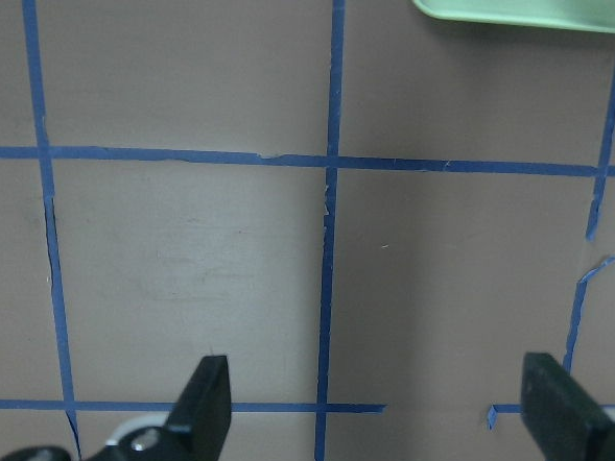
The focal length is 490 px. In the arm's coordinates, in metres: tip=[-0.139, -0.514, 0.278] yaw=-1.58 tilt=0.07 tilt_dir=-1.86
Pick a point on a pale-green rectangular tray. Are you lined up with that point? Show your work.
Pale-green rectangular tray: at (606, 16)
Going straight down, the gripper lands at: (337, 222)
Error right in the image ≈ 0.222 m
Error up in the image ≈ 0.166 m
Image right, in the arm's axes = (cos(yaw), sin(yaw)) = (cos(-1.58), sin(-1.58)) = (-0.009, -1.000)
Image up, in the arm's axes = (-sin(yaw), cos(yaw)) = (1.000, -0.009)
Move = error right * image right + error up * image up = 0.222 * (-0.009, -1.000) + 0.166 * (1.000, -0.009) = (0.164, -0.223) m
New position = tip + move = (-0.139, -0.514) + (0.164, -0.223) = (0.025, -0.737) m
Distance to move = sqrt(0.164^2 + (-0.223)^2) = 0.277 m
Lined up (within 0.02 m)? 0.277 >= 0.02, so no
